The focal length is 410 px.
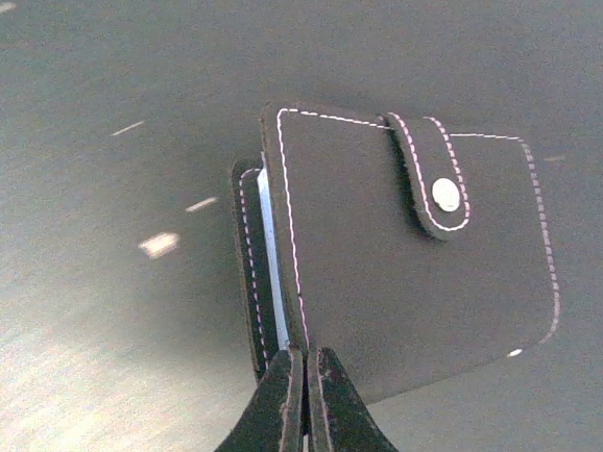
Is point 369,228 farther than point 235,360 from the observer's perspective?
No

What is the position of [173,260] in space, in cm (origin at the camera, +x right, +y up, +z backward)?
(-4.1, -1.1, -13.0)

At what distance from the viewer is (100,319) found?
0.124 meters

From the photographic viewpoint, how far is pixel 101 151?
4.86 inches

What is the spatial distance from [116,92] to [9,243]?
0.055 metres

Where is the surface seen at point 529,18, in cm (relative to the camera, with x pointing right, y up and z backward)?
(9.2, 8.4, -16.6)

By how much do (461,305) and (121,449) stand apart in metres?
0.117

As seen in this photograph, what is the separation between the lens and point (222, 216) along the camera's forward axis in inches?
5.28

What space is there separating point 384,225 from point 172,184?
6.7cm

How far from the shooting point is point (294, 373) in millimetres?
79

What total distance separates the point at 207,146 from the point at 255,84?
26 mm

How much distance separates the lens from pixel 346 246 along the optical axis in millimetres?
107

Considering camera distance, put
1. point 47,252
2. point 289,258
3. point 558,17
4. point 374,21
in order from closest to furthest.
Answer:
1. point 289,258
2. point 47,252
3. point 374,21
4. point 558,17

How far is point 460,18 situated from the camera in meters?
0.157

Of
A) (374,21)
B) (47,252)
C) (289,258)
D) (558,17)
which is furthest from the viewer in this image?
(558,17)

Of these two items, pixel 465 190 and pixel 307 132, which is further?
pixel 465 190

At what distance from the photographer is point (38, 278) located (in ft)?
0.392

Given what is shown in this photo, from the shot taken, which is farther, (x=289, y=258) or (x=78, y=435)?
(x=78, y=435)

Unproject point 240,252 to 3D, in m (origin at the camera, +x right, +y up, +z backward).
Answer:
(-0.016, -0.007, -0.110)

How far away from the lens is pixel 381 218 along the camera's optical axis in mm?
115

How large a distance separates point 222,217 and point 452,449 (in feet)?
0.419

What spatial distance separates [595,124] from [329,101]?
12.1cm

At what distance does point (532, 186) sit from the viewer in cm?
15.5
